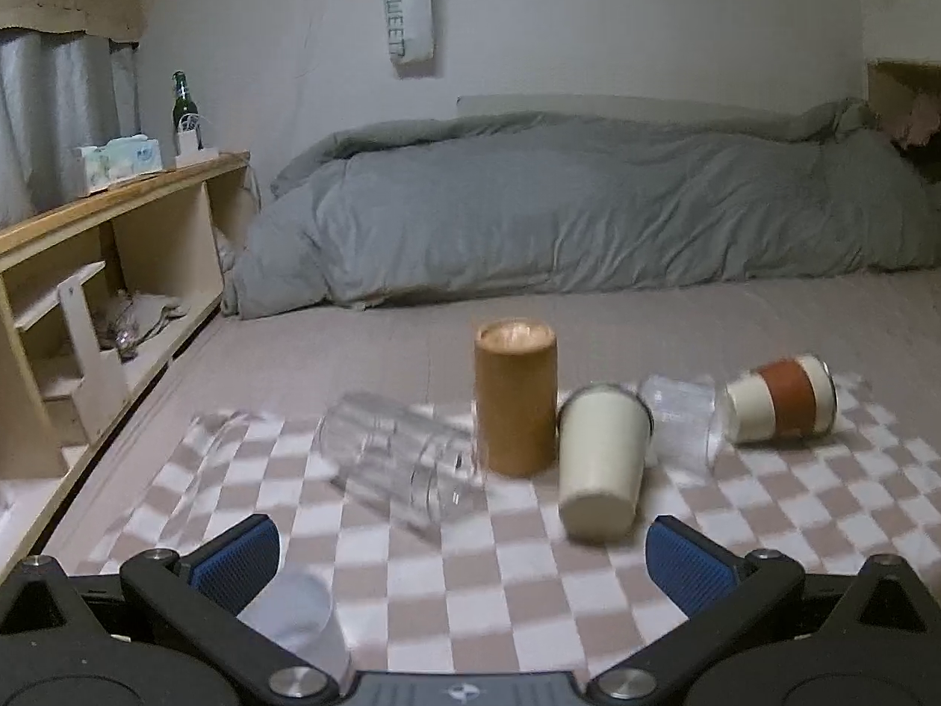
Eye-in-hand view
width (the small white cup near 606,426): 6.5cm.
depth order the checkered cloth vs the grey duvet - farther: The grey duvet.
